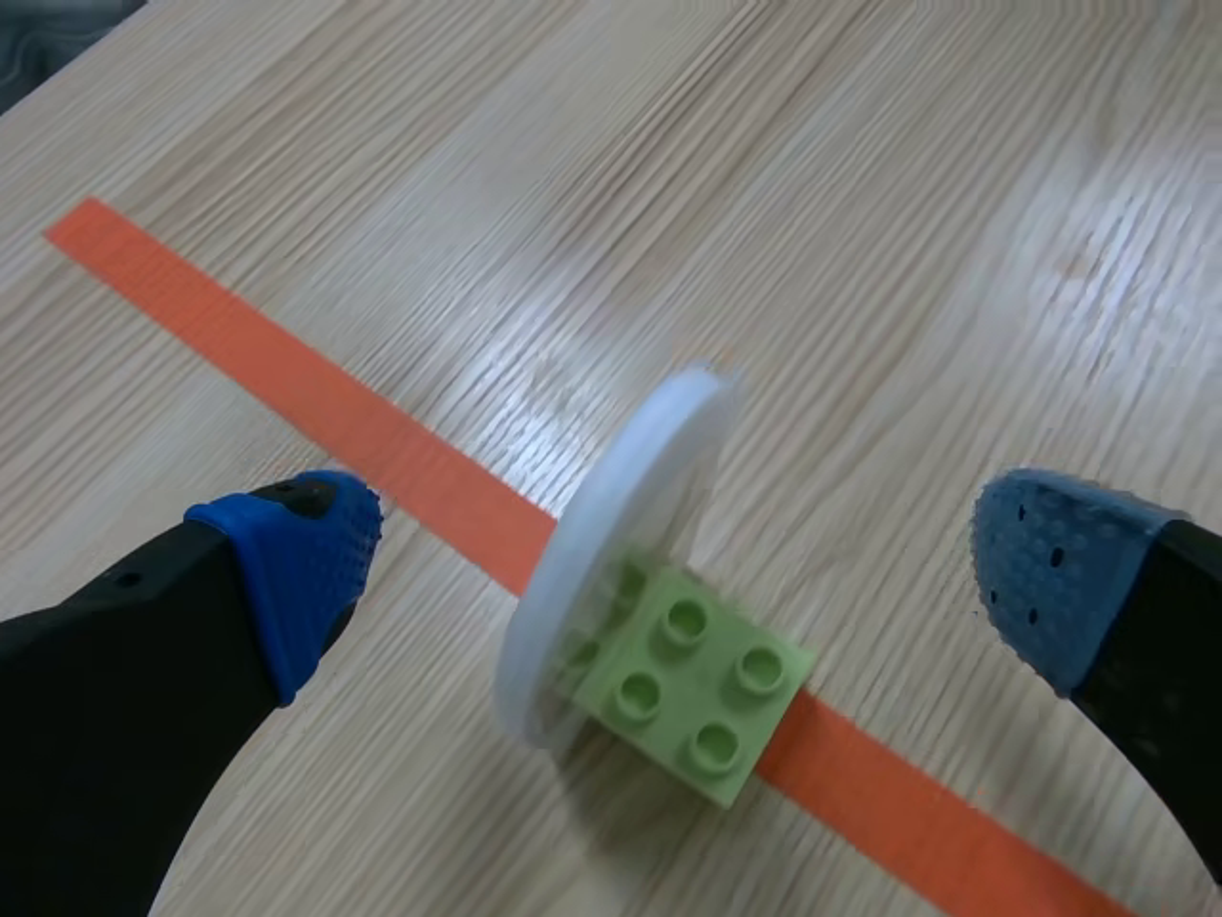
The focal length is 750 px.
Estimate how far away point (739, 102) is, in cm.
21.3
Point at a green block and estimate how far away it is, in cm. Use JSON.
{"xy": [684, 679], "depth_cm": 13.7}
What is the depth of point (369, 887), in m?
0.15
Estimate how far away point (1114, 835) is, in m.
0.13
